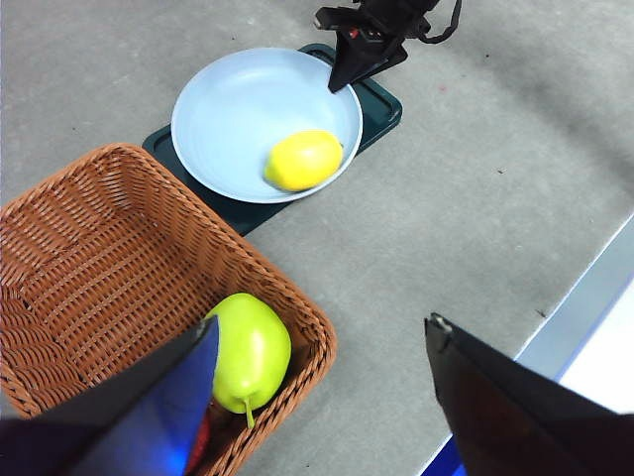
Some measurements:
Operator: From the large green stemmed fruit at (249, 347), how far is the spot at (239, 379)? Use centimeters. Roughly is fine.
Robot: 2 cm
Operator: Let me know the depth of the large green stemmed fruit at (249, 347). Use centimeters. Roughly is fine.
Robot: 32 cm
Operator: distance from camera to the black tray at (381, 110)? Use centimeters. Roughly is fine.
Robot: 53 cm
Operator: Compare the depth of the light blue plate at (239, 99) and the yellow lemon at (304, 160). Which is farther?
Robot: The light blue plate
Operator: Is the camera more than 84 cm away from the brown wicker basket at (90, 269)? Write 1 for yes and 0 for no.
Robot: 0
